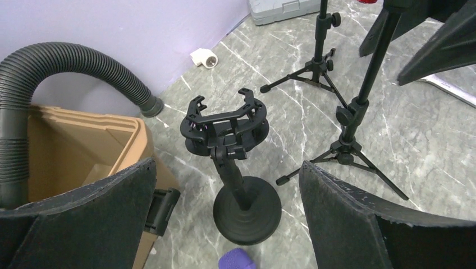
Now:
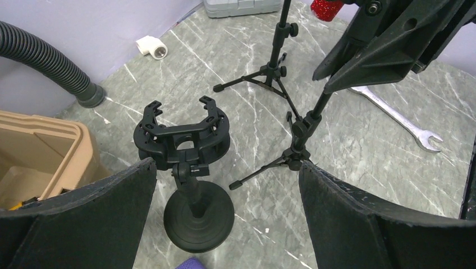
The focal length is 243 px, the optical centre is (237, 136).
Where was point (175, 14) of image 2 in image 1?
[225, 27]
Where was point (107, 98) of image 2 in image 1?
[166, 105]
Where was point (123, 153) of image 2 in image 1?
[179, 152]
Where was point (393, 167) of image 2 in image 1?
[473, 162]
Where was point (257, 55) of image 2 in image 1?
[304, 54]
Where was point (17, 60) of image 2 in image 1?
[98, 76]
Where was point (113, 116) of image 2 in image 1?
[171, 121]
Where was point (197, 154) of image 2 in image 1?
[235, 140]
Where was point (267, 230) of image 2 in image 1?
hidden
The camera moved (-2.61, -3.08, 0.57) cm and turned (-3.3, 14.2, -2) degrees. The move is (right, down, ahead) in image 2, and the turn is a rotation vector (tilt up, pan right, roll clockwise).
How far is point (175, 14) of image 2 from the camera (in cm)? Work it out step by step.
Match in image 1: (225, 27)
Lens distortion: small
With the camera's turn undone = (225, 27) rotated by (3.3, -14.2, 2) degrees = (166, 3)
Shift in y = 3 - 14 = -11 px
Pixels from centre = 3 - 136 = -133 px
Depth = (focal length * move down - pixels from centre * move ahead) / shift = (243 * (-3.08) - (-133) * 0.57) / (-11) = (-748.44 - (-75.81)) / (-11) = -672.63 / (-11) = 61.1 cm
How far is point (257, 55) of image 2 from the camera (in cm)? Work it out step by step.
Match in image 1: (304, 54)
Lens distortion: small
With the camera's turn undone = (304, 54) rotated by (3.3, -14.2, 2) degrees = (246, 43)
Shift in y = 43 - 55 = -12 px
Pixels from centre = 43 - 136 = -93 px
Depth = (focal length * move down - pixels from centre * move ahead) / shift = (243 * (-3.08) - (-93) * 0.57) / (-12) = (-748.44 - (-53.01)) / (-12) = -695.43 / (-12) = 58.0 cm
